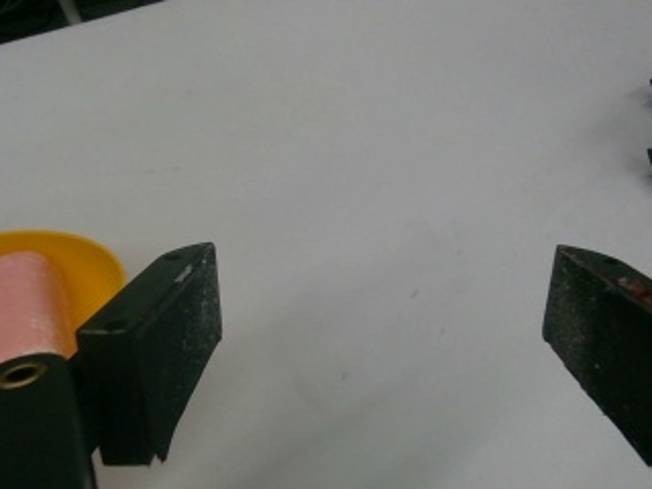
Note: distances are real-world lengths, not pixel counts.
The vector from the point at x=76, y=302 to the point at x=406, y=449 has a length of 0.140 m.
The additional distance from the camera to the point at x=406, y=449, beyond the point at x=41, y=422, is 0.123 m.
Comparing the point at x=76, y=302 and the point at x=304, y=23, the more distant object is the point at x=304, y=23.
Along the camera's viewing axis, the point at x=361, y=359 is 0.198 m out.
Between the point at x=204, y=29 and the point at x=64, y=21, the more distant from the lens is the point at x=64, y=21.
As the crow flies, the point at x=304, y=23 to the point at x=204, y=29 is 0.078 m.
